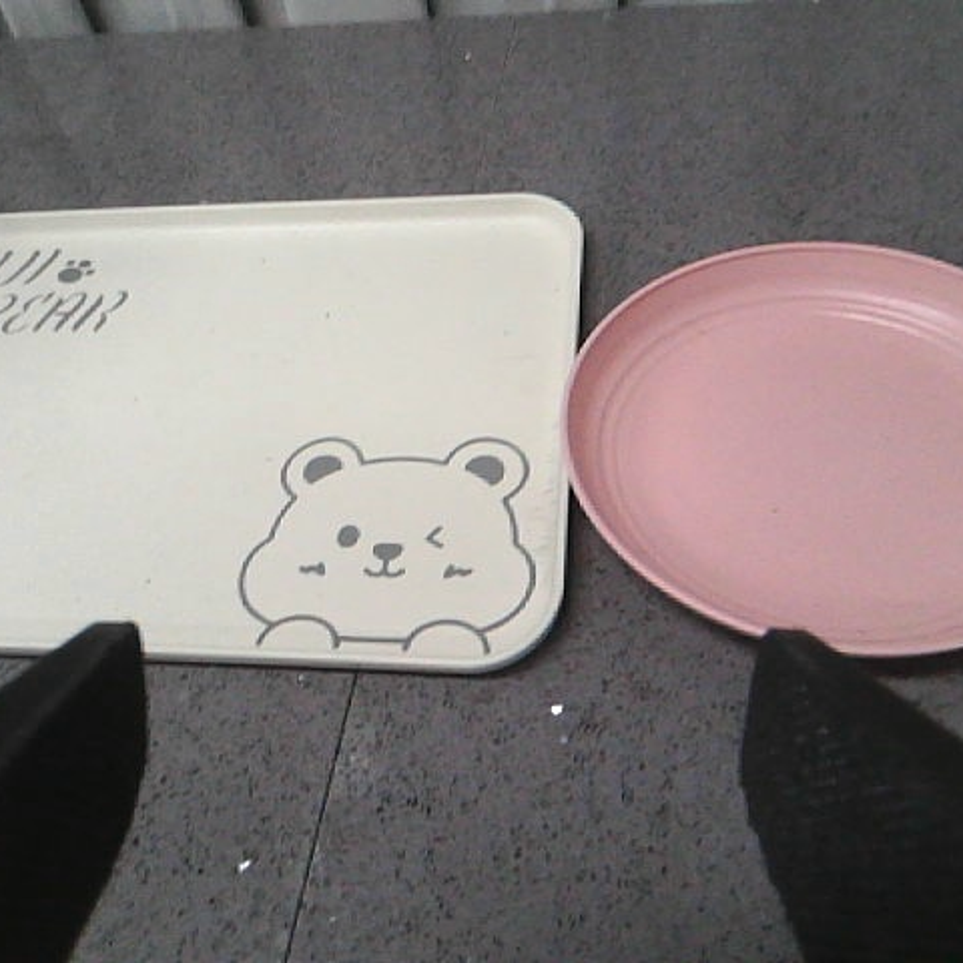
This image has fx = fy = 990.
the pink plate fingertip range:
0.316 m
